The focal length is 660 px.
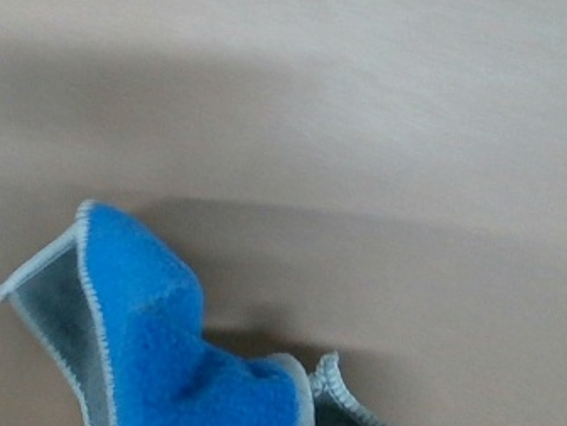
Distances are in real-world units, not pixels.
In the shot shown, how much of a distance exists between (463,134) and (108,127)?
0.15 m

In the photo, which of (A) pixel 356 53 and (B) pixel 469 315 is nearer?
(A) pixel 356 53

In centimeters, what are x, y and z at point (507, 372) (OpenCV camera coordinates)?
(9.9, 7.1, 30.2)

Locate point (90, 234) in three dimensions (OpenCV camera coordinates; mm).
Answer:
(-59, 6, 195)

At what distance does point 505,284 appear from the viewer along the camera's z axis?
11.55 inches

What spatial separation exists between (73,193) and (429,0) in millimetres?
167

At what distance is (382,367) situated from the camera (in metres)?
0.30

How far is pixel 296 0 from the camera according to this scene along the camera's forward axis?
0.26 metres

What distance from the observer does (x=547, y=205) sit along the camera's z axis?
0.29 meters

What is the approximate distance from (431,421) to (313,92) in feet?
0.52

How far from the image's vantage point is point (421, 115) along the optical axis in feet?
0.91

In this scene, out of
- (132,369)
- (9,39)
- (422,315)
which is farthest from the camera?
(422,315)

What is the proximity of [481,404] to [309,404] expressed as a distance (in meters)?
0.20

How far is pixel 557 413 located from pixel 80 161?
23.9 cm

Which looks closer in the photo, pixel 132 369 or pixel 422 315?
pixel 132 369

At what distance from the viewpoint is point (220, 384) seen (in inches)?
5.02

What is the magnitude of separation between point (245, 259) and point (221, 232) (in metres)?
0.02

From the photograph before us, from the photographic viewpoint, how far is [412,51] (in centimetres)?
27.0

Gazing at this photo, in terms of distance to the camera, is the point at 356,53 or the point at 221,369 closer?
the point at 221,369

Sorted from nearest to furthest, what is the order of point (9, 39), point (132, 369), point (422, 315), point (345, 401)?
1. point (132, 369)
2. point (345, 401)
3. point (9, 39)
4. point (422, 315)

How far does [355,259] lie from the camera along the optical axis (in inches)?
11.27

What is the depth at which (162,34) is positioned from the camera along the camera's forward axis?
261mm

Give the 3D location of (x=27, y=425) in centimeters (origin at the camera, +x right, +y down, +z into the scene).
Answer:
(-11.6, 9.6, 29.0)
